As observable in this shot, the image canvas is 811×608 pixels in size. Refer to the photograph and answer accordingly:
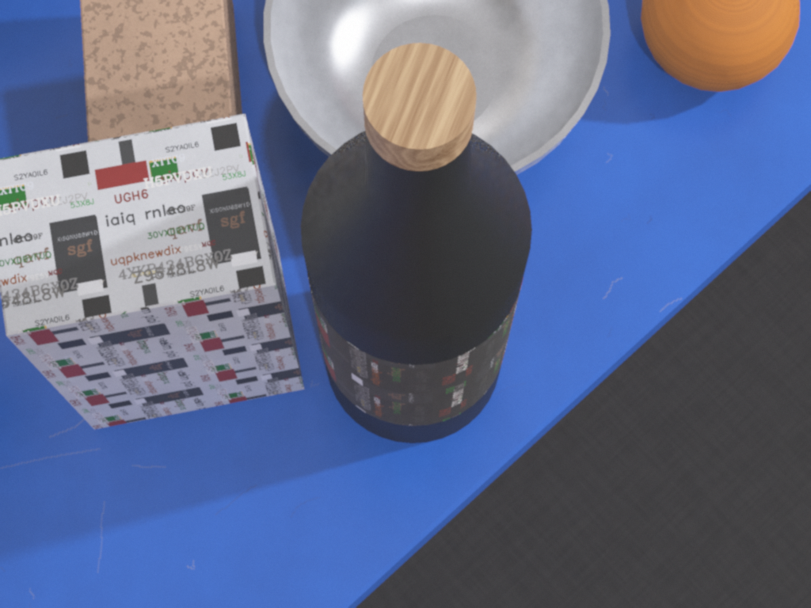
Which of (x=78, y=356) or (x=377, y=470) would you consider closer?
(x=78, y=356)

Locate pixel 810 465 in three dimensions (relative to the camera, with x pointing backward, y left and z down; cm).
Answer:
(-137.7, -32.8, 13.1)

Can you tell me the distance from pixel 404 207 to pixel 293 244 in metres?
0.266

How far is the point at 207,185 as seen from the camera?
58.0cm

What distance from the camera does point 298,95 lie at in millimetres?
734

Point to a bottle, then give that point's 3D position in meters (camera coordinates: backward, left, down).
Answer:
(415,252), at (-0.514, -0.003, -0.015)

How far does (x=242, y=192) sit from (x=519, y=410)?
20.3 centimetres

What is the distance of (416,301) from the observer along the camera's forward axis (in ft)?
1.748

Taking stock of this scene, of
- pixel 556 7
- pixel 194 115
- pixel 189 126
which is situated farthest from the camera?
pixel 556 7

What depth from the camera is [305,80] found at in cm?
74.6

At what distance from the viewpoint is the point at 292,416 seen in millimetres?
731

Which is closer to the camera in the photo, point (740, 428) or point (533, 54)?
point (533, 54)

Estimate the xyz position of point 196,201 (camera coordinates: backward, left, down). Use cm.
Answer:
(-57.9, 7.1, -3.5)

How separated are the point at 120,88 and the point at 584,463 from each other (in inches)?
30.03

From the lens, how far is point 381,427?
0.705m

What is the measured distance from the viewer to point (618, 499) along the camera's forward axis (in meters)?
1.370

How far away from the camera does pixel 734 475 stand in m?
1.375

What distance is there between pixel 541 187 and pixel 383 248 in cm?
25.4
